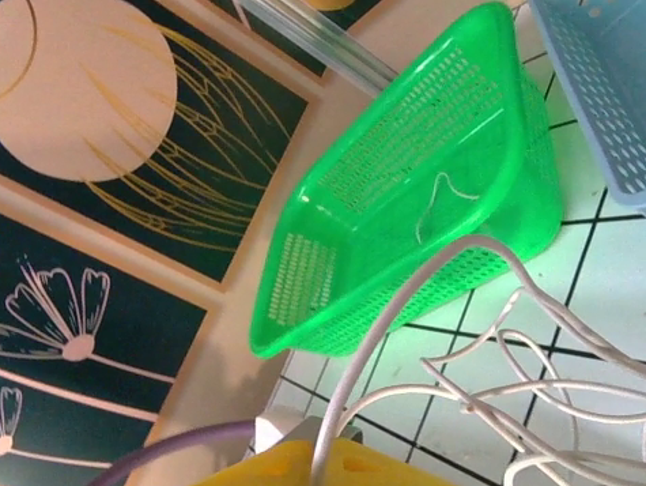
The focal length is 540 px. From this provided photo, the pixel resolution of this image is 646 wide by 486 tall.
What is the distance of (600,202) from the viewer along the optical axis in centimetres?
40.0

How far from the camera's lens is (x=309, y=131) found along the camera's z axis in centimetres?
83.4

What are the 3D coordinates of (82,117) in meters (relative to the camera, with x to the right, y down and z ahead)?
(-0.314, -0.163, 0.696)

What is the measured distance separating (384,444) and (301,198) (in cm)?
33.9

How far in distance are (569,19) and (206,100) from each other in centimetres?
47.8

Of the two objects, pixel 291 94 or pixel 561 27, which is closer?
pixel 561 27

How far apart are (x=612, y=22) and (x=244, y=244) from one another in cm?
51.2

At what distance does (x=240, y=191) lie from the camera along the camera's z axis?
784 mm

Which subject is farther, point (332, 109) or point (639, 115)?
point (332, 109)

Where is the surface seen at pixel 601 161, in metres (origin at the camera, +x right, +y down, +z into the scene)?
(0.153, -0.044, 0.301)

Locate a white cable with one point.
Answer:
(411,309)

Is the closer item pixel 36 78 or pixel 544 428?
pixel 544 428

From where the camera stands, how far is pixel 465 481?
1.233 ft

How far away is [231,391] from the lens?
0.762m

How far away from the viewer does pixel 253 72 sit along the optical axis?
2.621 feet

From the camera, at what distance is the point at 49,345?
26.20 inches

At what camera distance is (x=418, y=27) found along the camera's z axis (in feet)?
2.467

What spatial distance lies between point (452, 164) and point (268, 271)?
0.809ft
